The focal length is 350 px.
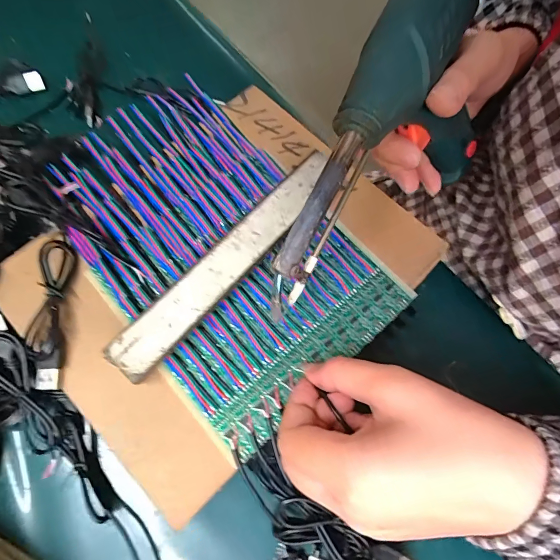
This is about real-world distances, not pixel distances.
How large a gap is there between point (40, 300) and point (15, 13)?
18.87 inches

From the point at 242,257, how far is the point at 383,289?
0.10m

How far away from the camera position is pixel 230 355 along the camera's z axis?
0.735 ft

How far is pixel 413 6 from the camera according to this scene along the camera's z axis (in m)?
0.18

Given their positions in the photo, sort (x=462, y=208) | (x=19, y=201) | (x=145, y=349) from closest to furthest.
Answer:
(x=145, y=349) → (x=19, y=201) → (x=462, y=208)

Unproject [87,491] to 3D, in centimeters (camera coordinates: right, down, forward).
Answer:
(-12.5, 13.7, 21.5)

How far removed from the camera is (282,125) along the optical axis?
29.2 cm

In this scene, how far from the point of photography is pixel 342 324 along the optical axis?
0.24m

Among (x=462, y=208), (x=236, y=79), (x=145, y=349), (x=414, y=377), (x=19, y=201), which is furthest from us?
(x=236, y=79)

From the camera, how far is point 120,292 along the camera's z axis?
8.88 inches

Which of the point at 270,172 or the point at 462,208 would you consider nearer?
the point at 270,172

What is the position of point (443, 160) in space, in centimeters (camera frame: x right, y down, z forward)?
(12.1, -8.9, 26.8)

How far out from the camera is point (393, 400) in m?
0.17

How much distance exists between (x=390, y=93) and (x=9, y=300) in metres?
0.26

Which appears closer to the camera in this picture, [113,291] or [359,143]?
[359,143]

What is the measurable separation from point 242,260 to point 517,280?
183 mm

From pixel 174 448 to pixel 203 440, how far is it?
18 mm

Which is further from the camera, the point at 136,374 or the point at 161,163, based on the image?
the point at 161,163

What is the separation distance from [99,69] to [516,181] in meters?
0.37

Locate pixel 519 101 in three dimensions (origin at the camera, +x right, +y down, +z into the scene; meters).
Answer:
(0.156, -0.117, 0.239)

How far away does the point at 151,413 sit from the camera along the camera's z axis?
212mm

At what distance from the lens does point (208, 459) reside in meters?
0.20

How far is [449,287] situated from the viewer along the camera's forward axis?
297 millimetres
